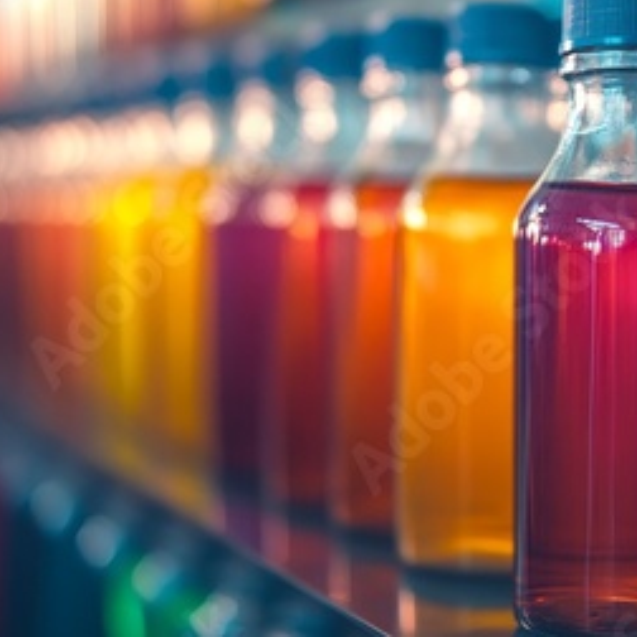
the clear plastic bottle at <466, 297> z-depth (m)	0.832
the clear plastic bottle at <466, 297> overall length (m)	0.195
